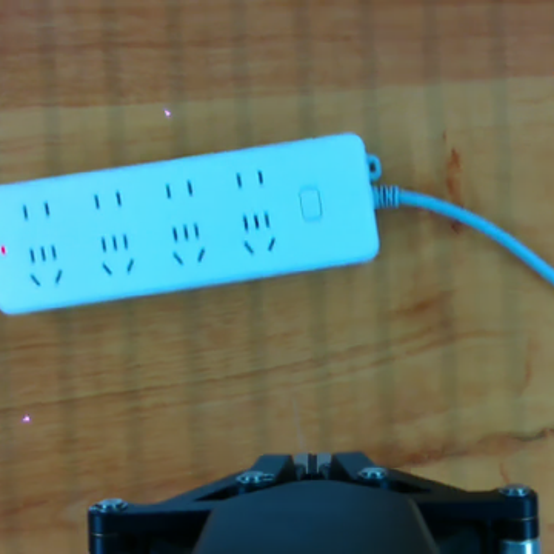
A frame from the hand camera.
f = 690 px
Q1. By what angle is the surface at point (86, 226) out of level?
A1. 0°

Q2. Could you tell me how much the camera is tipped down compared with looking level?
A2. 86°

